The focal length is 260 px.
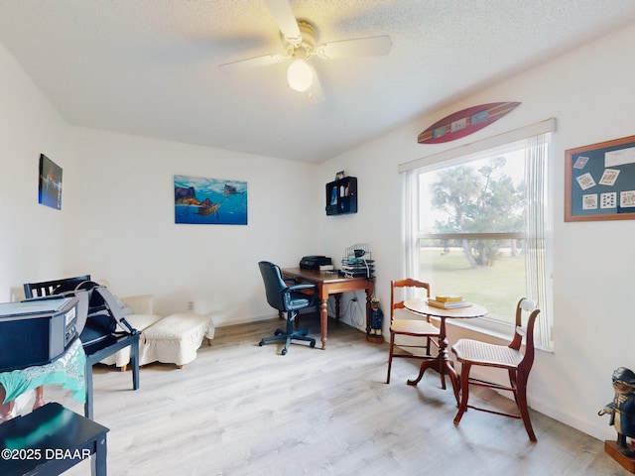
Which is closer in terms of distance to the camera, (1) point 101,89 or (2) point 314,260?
(1) point 101,89

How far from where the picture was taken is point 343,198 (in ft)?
11.4

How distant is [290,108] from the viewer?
2.38m

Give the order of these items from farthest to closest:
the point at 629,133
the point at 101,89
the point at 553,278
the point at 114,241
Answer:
the point at 114,241 → the point at 101,89 → the point at 553,278 → the point at 629,133

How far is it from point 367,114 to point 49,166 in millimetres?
2848

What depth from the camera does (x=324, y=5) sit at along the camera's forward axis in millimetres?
1308

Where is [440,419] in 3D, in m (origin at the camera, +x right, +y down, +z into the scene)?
(0.81, 1.21, 1.71)

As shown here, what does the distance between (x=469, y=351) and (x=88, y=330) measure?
2702 mm

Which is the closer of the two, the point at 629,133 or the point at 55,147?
the point at 629,133

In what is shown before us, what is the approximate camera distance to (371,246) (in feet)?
10.4

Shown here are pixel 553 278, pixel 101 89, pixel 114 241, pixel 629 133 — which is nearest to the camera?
pixel 629 133

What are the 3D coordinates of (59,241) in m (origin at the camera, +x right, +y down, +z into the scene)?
(-2.50, 0.03, 2.49)

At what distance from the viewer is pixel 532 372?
1842 mm

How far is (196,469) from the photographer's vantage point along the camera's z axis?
134 cm

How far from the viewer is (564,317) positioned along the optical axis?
5.56ft

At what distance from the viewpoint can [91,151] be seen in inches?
110

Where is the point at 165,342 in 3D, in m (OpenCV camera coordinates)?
(-1.39, 0.95, 2.36)

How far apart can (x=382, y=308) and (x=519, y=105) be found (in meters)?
2.25

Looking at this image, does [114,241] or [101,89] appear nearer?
[101,89]

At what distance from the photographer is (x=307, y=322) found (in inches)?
145

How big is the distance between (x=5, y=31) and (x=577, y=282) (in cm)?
372

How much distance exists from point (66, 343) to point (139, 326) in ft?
4.93

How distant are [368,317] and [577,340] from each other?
176 cm
